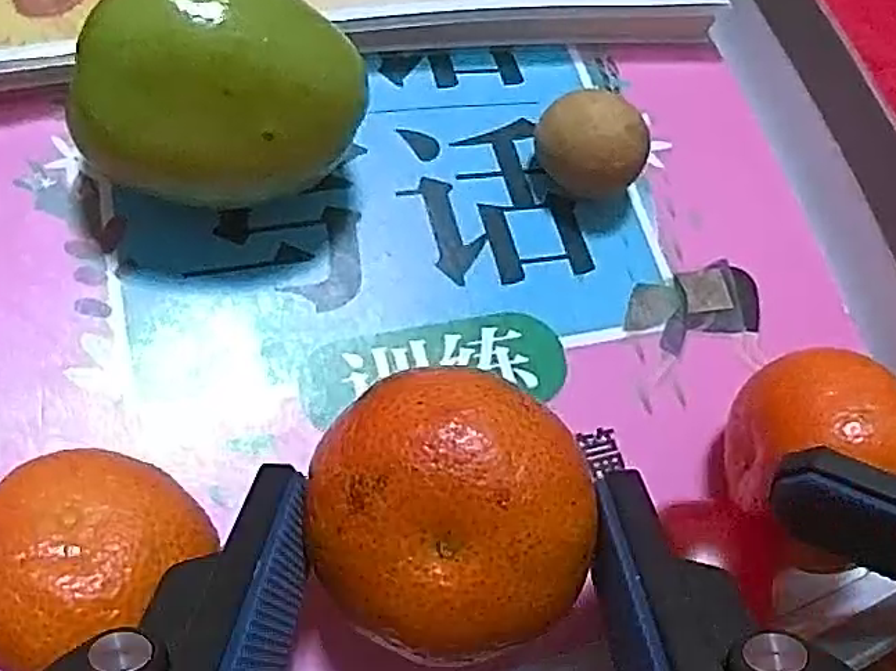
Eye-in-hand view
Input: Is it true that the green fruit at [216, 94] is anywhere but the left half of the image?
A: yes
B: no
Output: B
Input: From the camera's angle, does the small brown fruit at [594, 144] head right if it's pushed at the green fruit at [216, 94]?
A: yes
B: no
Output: B
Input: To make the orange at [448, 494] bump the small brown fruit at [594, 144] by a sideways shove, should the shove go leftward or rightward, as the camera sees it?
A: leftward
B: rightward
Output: B
